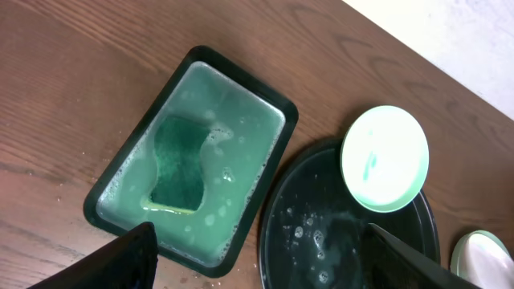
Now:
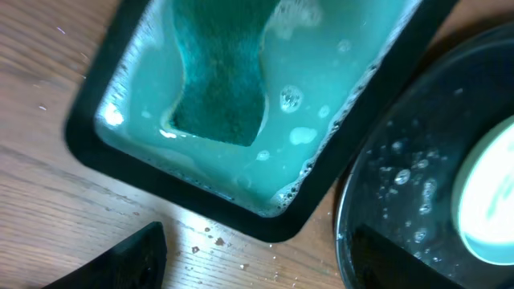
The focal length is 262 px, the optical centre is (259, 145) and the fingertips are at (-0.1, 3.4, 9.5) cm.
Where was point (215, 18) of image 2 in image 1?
[176, 142]
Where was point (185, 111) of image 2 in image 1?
[158, 191]
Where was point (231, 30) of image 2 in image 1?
[185, 147]
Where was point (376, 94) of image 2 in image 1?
[267, 179]
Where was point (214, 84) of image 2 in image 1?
[175, 175]
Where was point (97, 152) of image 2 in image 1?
[98, 221]
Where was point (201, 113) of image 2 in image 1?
[167, 192]
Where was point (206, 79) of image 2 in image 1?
[170, 173]
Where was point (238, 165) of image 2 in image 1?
[189, 230]
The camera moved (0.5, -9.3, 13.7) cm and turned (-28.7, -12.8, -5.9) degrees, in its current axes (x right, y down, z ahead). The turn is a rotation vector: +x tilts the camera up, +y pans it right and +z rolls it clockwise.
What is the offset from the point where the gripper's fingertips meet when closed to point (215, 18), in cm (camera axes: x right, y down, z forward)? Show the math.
Same point in image 1: (176, 142)
Lens distortion: small
Corrected for the turn = (176, 142) rotated by (28.7, 12.8, 5.9) degrees = (239, -6)
Shift in x = 239 - 215 = 24 px
Pixels from centre = 239 - 259 = -20 px
Depth = (focal length * move right - pixels from centre * move ahead) / shift = (262 * 0.5 - (-20) * 13.7) / 24 = (131 - (-274)) / 24 = 405 / 24 = 16.9 cm
Right of the camera = (x - centre x) * depth / focal length = (215 - 259) * 16.9 / 262 = -2.8 cm
Down from the camera = (y - centre y) * depth / focal length = (18 - 145) * 16.9 / 262 = -8.2 cm
From the fingertips = (right, down, depth) - fingertips = (-2.8, -8.2, 16.9) - (-0.1, 3.4, 9.5) = (-2.7, -11.6, 7.4) cm
Between the fingers? no
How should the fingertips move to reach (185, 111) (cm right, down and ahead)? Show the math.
Same point in image 1: (158, 191)
Lens distortion: small
Corrected for the turn = (158, 191) rotated by (28.7, 12.8, 5.9) degrees = (222, 49)
Shift in y = 49 - 111 = -62 px
Pixels from centre = 49 - 145 = -96 px
Depth = (focal length * move down - pixels from centre * move ahead) / shift = (262 * (-9.3) - (-96) * 13.7) / (-62) = (-2436.6 - (-1315.2)) / (-62) = -1121.4 / (-62) = 18.1 cm
Right of the camera = (x - centre x) * depth / focal length = (185 - 259) * 18.1 / 262 = -5.1 cm
Down from the camera = (y - centre y) * depth / focal length = (111 - 145) * 18.1 / 262 = -2.3 cm
From the fingertips = (right, down, depth) - fingertips = (-5.1, -2.3, 18.1) - (-0.1, 3.4, 9.5) = (-5.0, -5.7, 8.6) cm
Between the fingers? no
